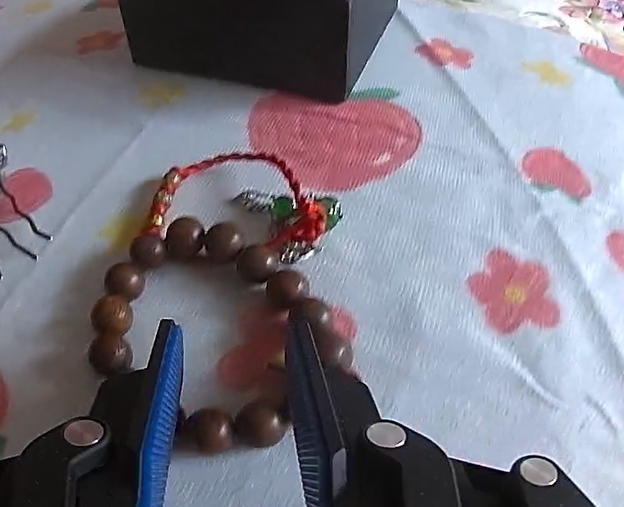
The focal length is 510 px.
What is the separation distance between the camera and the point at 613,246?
184 millimetres

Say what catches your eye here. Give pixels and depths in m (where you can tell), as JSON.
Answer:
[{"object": "green charm", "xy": [262, 202], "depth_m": 0.193}, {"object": "brown wooden bead bracelet", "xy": [204, 317]}]

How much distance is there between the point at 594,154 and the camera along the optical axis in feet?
0.725

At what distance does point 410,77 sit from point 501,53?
7.4 cm

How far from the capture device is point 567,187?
0.205 m

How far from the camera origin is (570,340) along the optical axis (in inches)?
6.21

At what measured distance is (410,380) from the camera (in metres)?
0.150

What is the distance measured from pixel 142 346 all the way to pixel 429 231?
0.110 metres

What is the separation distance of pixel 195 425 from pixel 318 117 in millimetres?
154

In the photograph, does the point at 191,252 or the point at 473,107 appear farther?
the point at 473,107

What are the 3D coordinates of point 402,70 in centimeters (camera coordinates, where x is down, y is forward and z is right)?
(-9.8, 26.0, 5.1)

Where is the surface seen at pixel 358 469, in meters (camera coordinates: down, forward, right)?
(0.036, 0.079, 0.009)

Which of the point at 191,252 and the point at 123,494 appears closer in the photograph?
the point at 123,494

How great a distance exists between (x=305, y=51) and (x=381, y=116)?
47 millimetres

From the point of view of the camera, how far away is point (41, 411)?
13.6 cm

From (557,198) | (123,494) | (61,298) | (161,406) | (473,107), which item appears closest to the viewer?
(123,494)

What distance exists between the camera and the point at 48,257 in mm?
175

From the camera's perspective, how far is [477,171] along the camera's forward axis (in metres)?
0.209
